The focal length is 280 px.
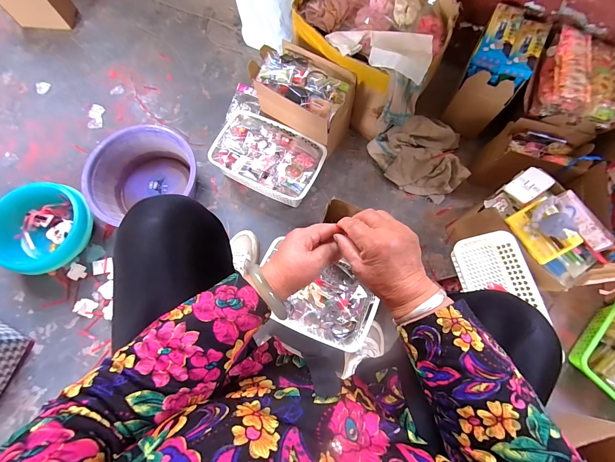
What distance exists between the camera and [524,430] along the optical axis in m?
0.247

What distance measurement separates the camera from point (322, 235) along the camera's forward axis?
1.148 feet

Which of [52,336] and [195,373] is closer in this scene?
[195,373]

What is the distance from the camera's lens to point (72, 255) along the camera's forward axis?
72.4 cm

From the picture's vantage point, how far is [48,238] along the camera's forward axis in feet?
2.492

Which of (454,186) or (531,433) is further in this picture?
(454,186)

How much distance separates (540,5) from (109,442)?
1226 mm

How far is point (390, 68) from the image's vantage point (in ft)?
2.101

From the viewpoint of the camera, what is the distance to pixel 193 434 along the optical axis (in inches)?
7.89

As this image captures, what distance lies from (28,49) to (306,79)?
102.1 centimetres

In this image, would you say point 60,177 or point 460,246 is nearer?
point 460,246

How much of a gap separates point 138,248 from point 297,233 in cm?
18.8

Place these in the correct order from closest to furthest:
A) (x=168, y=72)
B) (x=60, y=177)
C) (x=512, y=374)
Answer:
(x=512, y=374) < (x=60, y=177) < (x=168, y=72)

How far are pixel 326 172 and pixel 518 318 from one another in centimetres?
64.2

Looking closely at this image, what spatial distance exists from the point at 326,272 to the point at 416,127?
1.654 feet

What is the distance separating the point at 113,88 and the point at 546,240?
4.233ft

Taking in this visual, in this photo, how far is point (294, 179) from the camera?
75.6cm

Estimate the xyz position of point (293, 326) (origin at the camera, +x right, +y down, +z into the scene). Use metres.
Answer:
(-0.035, 0.233, 0.687)

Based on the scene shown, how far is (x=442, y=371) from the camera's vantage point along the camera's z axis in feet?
0.917

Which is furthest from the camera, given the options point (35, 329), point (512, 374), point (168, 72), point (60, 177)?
point (168, 72)

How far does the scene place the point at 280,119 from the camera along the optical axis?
2.646 feet

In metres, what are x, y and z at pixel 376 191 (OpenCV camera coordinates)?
(0.213, -0.121, 0.869)

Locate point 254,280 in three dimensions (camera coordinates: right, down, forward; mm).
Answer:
(-61, 57, 321)
